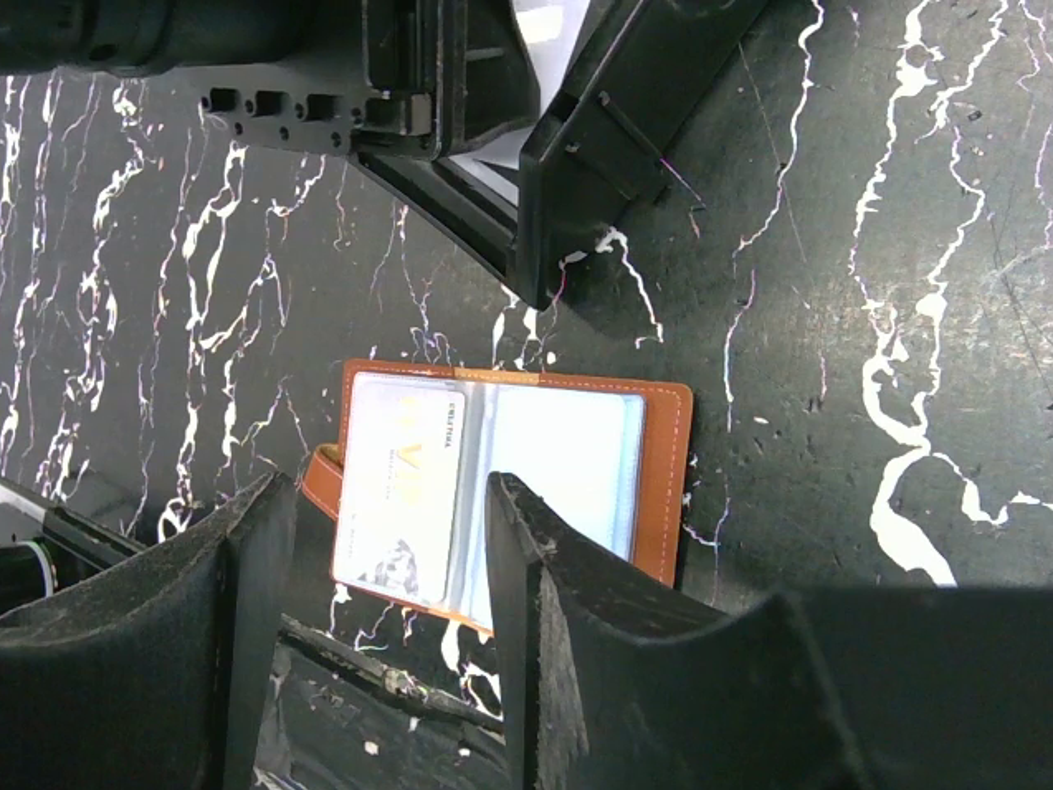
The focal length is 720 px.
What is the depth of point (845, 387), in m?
0.22
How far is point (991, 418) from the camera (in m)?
0.20
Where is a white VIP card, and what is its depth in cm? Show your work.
Position in the image: (404, 409)
Opposite edges: (389, 594), (410, 378)
Size in pixels = √((410 - 389)² + (594 - 378)²) = 217 px
Actual size ≈ 9.2 cm
Distance = focal length · actual size / size in pixels = 720 · 9.2 / 217 = 30.5 cm
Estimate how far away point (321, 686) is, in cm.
34.5
